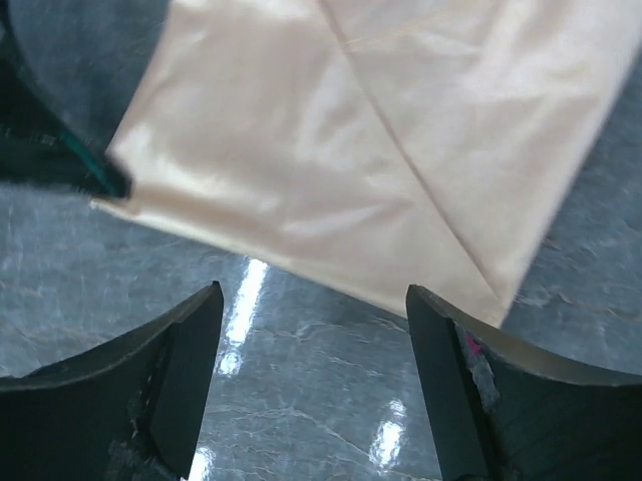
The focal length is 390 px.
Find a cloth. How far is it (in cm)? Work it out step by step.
Position in the image: (373, 147)
Endpoints: (164, 33), (574, 176)
Span in the image = √((574 − 164)² + (176 − 33)²) = 434 px
Real span ≈ 24.1 cm
Depth = focal length × real span / span in the image = 390 × 24.1 / 434 = 21.7 cm
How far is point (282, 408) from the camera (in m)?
0.227
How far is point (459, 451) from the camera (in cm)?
9.7
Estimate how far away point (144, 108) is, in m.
0.238
